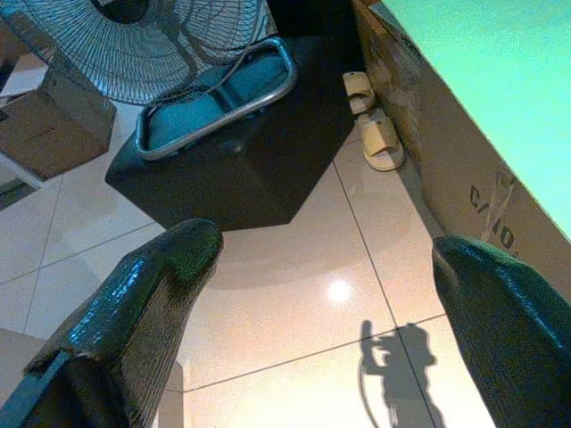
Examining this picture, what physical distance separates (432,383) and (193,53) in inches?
33.68

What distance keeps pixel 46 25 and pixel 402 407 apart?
3.167ft

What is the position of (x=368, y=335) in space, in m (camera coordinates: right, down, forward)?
(0.170, 0.264, 0.783)

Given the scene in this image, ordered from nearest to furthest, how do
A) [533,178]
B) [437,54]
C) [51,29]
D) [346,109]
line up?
[533,178] < [437,54] < [51,29] < [346,109]

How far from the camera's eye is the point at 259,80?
2.643 ft

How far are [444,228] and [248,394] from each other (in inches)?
22.74

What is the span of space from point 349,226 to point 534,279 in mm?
849

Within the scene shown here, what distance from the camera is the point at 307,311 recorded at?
852 mm

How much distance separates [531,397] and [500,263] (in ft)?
0.082

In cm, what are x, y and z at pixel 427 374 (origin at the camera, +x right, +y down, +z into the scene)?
(27.4, 31.7, 71.2)

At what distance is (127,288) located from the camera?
0.066 metres

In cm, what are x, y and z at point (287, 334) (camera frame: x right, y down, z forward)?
(-0.5, 28.2, 84.3)

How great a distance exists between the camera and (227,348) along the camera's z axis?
877 millimetres

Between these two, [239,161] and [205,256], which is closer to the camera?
[205,256]

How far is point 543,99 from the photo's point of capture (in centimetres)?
27.8

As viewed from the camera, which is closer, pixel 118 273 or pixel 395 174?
pixel 118 273

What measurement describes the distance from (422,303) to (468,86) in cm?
57.5

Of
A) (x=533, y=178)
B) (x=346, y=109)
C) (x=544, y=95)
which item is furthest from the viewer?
(x=346, y=109)

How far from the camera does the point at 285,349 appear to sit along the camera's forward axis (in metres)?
0.828

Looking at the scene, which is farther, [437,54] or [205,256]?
[437,54]

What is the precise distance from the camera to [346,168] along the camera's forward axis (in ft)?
3.258

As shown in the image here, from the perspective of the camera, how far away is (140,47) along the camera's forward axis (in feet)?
2.217

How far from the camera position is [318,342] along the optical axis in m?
0.811
